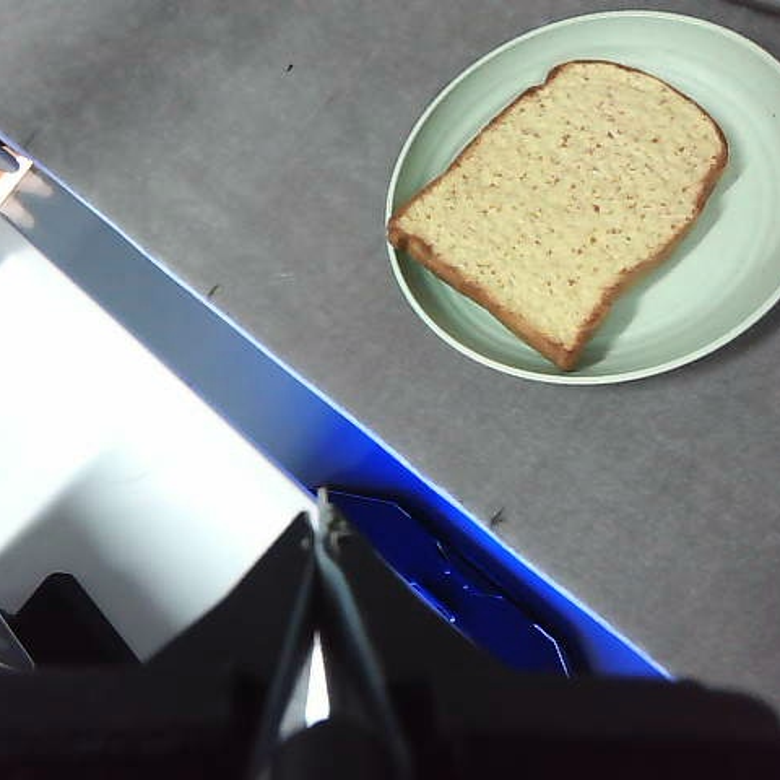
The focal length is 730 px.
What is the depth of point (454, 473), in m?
0.363
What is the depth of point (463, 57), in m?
0.427
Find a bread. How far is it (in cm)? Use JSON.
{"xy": [587, 179], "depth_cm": 35.5}
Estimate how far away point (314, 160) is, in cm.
44.6
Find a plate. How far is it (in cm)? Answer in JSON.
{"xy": [746, 251], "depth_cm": 33.7}
